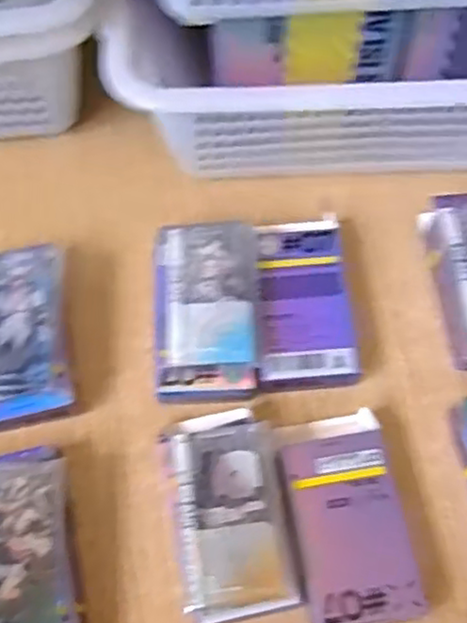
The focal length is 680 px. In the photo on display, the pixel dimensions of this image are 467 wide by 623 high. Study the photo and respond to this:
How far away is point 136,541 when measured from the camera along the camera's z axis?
1.258 ft

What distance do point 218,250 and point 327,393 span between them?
116 millimetres

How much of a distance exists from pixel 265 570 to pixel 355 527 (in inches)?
2.31

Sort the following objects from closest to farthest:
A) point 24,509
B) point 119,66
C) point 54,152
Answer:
point 24,509 → point 119,66 → point 54,152

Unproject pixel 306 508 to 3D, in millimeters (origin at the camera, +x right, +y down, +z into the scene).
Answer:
(42, 112, 370)

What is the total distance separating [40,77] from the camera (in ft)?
1.58

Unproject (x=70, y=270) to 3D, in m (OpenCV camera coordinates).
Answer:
(-0.114, -0.025, 0.486)

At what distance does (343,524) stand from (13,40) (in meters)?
0.35

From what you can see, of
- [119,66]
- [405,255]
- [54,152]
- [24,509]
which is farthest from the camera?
[54,152]

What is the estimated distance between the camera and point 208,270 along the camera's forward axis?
44.7 centimetres

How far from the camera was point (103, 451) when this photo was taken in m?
0.41

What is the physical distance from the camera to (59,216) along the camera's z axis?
0.51 m

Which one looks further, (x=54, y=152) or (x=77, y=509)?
(x=54, y=152)

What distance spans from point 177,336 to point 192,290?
0.04 m

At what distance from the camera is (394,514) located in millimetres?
368

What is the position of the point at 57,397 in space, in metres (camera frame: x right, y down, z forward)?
(-0.109, 0.055, 0.417)

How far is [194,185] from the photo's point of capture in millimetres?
526

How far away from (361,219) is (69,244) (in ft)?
0.68

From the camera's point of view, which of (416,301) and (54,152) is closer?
(416,301)

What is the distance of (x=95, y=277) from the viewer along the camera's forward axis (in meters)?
0.48

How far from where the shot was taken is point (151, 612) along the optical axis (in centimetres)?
36.3

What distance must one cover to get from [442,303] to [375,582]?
19.8 cm

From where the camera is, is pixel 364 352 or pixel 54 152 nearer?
pixel 364 352
